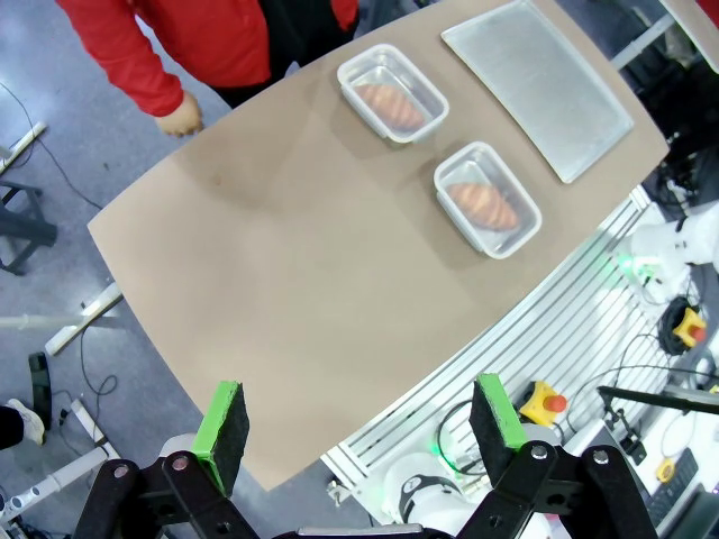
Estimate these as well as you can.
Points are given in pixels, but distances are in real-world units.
Operator: Please give distance of pixel 36,439 from pixel 33,390. No need to be exact.
Robot: 0.2 m.
Operator: Relative to the camera, is pixel 135,439 nearer than pixel 387,115? Yes or no?
Robot: No.
Operator: At what distance from the camera does pixel 301,504 appear? No need to be exact.
Robot: 1.5 m.
Operator: Compute the depth of pixel 33,390 in camera coordinates. No need to be exact.
Robot: 1.4 m.
Operator: Is pixel 287,140 out past 0.5 m from the camera? Yes or no?
Robot: Yes.
